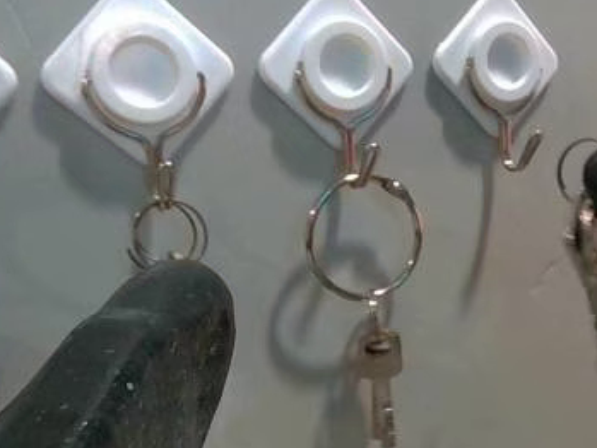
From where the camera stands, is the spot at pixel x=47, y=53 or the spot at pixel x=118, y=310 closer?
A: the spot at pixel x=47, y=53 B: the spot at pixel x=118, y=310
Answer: B
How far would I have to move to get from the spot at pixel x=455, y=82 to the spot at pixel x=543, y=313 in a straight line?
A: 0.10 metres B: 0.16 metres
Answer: A
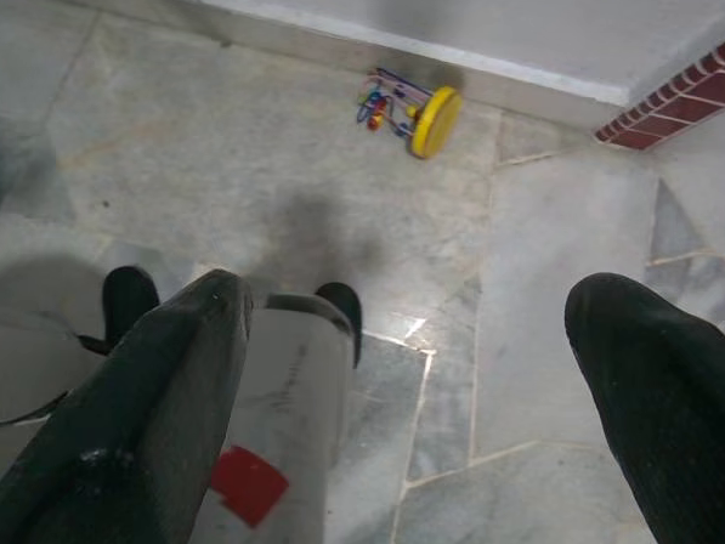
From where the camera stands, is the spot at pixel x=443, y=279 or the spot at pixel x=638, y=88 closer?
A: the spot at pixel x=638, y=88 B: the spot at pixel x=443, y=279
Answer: A
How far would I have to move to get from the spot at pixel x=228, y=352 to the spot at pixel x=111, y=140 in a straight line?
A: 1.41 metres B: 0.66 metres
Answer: B
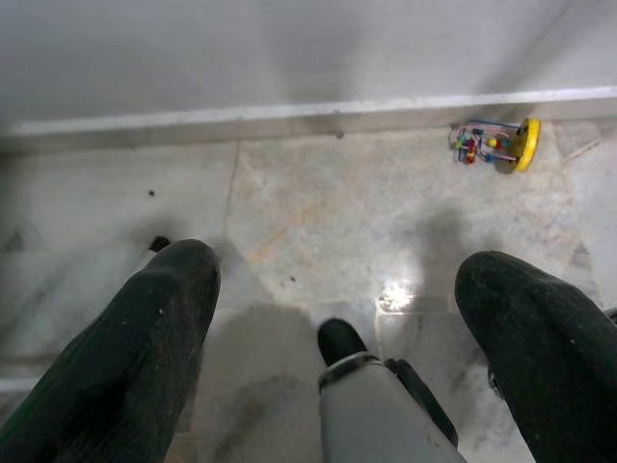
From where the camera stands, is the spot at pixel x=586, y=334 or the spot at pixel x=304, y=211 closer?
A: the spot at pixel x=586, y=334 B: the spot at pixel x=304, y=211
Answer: A
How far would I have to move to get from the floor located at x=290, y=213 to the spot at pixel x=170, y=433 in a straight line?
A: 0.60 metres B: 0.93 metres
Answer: A
